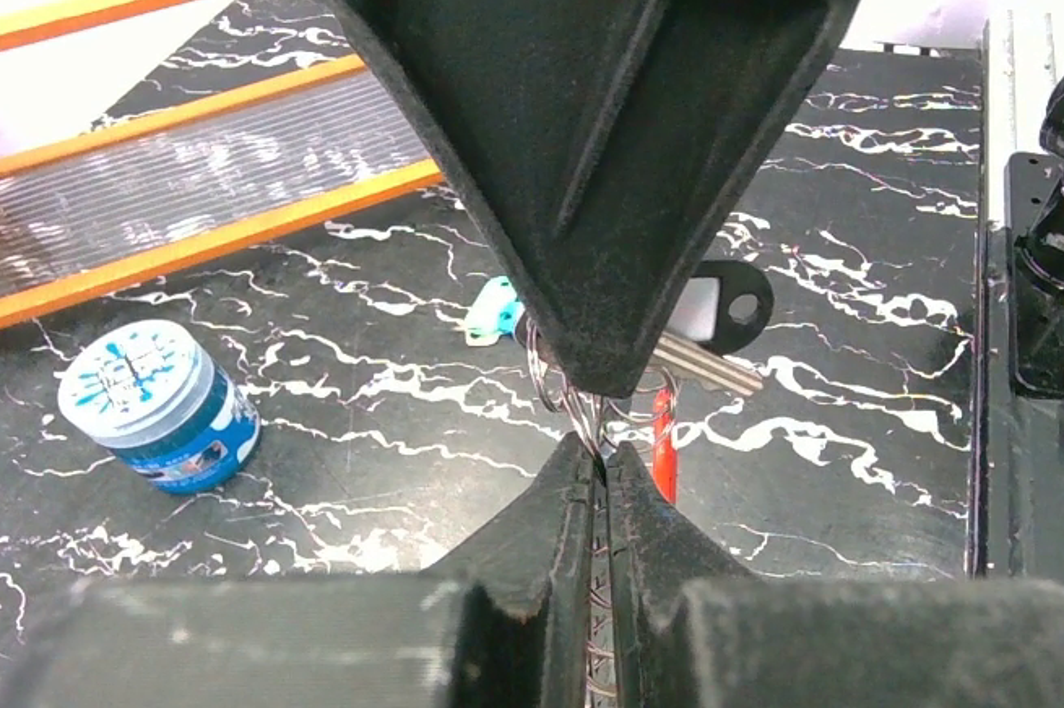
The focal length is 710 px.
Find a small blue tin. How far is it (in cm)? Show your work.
Position in the image: (156, 405)
Edge pixels: (94, 342), (230, 478)
Apparent size = sqrt((230 - 94)^2 + (478 - 342)^2) = 192 px
Real size: about 9.2 cm
Depth = focal length * real size / apparent size = 710 * 9.2 / 192 = 34.0 cm
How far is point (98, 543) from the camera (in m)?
0.358
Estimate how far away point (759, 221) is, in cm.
46.1
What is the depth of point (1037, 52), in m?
0.545
